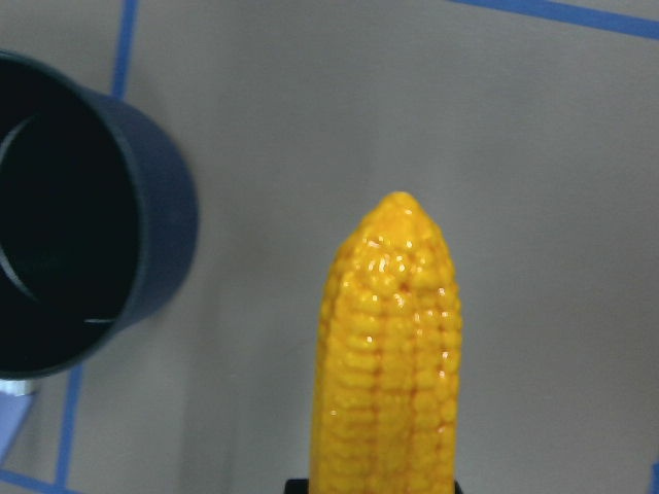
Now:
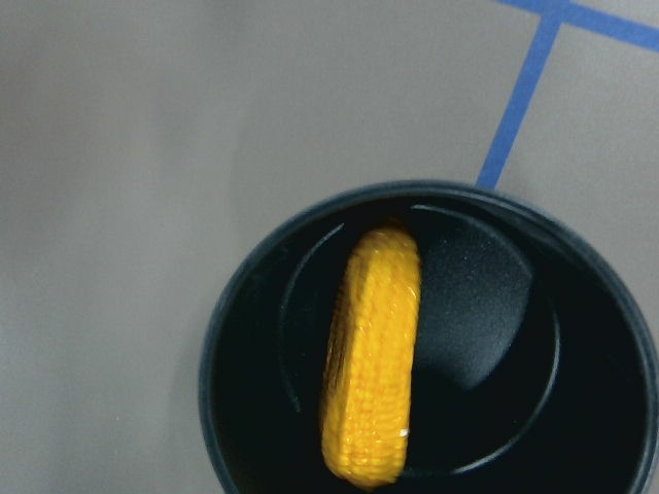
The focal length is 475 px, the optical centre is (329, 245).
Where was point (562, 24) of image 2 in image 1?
out of view
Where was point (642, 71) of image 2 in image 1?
out of view
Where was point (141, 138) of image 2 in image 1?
out of view
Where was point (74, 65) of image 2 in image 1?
out of view
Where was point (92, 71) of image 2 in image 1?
out of view
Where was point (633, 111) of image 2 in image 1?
out of view
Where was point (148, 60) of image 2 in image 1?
out of view
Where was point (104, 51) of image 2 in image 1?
out of view
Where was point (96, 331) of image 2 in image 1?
out of view
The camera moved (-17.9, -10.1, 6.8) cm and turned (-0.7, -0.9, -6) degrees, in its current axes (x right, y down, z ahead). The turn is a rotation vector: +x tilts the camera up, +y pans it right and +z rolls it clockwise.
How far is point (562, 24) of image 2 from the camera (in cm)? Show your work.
Same point in image 1: out of view, so can't triangulate
Depth ≈ 23.6 cm
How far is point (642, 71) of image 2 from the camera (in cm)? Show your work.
Same point in image 1: out of view, so can't triangulate
Depth ≈ 23.3 cm
